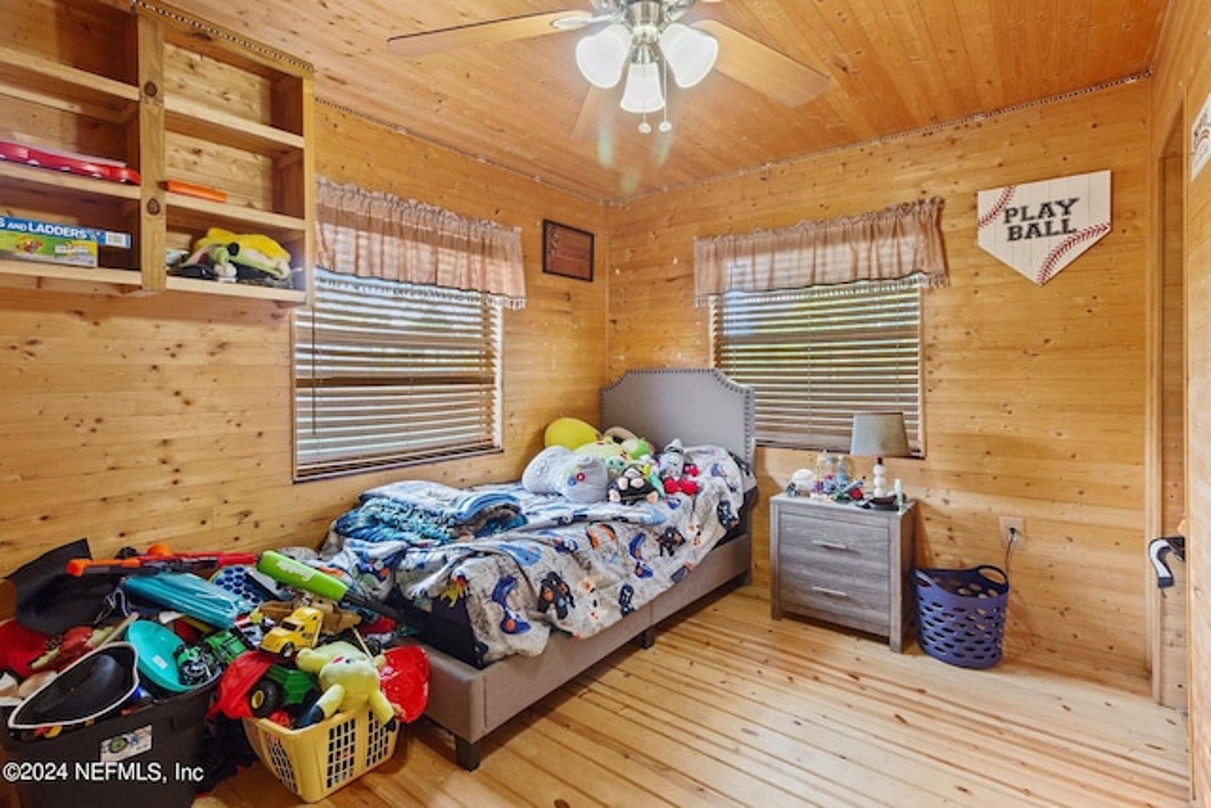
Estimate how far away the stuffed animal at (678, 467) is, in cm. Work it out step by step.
Opposite edges: (676, 439), (684, 495)
Physical size ≈ 29.5 cm
Apparent size = √((684 − 676)² + (495 − 439)²) = 57 px
Focal length ≈ 620 px
Distance from the camera = focal length × physical size / apparent size = 620 × 29.5 / 57 = 320.9 cm
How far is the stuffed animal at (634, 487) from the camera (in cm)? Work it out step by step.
Opposite edges: (607, 493), (660, 493)
Physical size ≈ 25.2 cm
Apparent size = 660 − 607 = 53 px
Distance from the camera = focal length × physical size / apparent size = 620 × 25.2 / 53 = 294.8 cm
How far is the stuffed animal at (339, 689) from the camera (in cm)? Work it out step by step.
Opposite edges: (294, 661), (384, 660)
Physical size ≈ 27.2 cm
Apparent size = √((384 − 294)² + (661 − 660)²) = 90 px
Distance from the camera = focal length × physical size / apparent size = 620 × 27.2 / 90 = 187.4 cm
